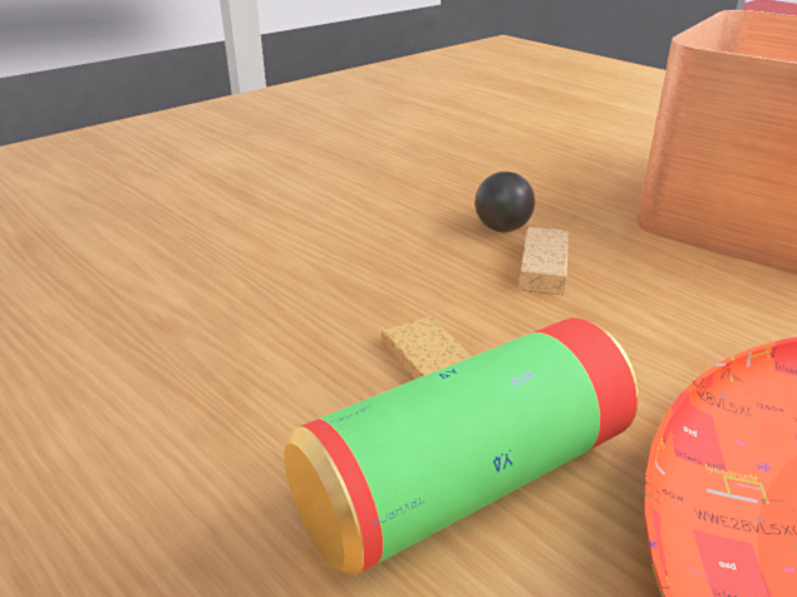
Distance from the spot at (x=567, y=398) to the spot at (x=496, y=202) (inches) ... 8
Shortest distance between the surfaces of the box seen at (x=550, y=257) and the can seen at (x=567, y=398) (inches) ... 4
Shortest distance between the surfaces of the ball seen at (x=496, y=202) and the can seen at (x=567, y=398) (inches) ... 6
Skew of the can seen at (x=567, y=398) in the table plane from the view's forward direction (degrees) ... 58
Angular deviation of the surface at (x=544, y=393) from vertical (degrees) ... 53
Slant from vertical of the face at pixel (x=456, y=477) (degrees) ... 24
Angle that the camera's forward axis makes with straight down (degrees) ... 58
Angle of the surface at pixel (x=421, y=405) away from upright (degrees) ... 85
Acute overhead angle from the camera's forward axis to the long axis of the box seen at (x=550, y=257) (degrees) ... 13
